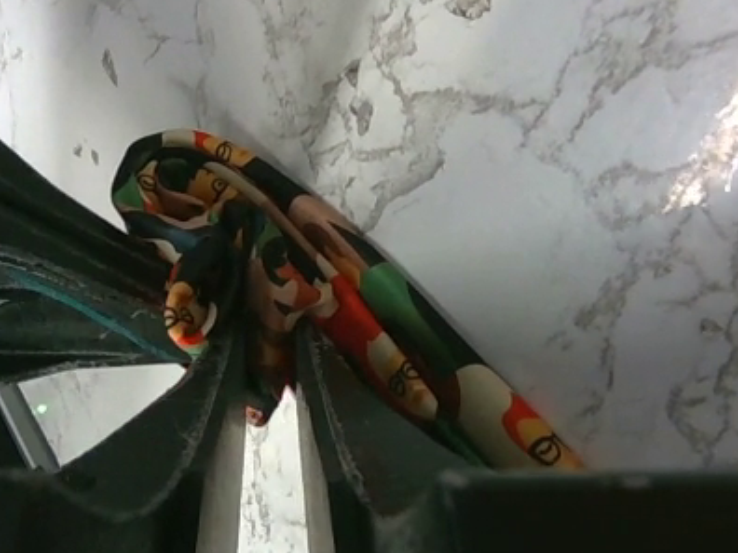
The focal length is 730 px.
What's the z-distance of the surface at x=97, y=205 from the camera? Around 22.6 centimetres
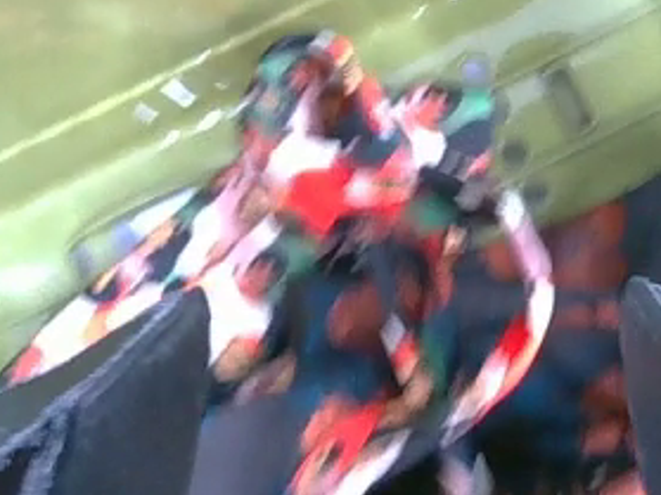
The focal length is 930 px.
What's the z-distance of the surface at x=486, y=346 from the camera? Around 24.8 centimetres
